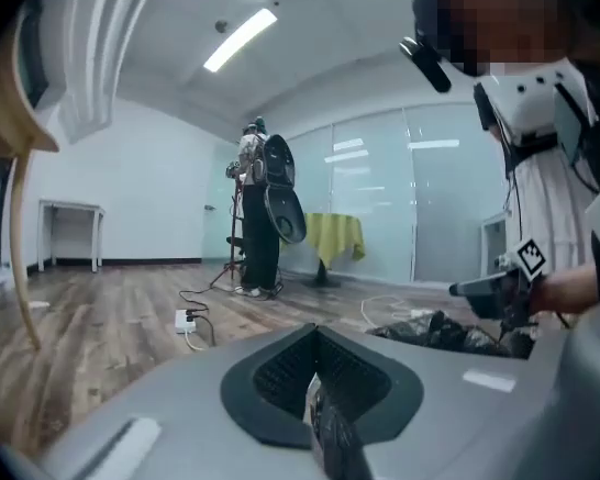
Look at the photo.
how far between the spot at pixel (373, 297) and the spot at pixel (436, 271)
(Unit: cm) Write numbers in words.
ninety-two centimetres
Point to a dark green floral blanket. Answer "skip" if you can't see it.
skip
Point to a person. Answer "skip" if you can't see it.
(255, 215)
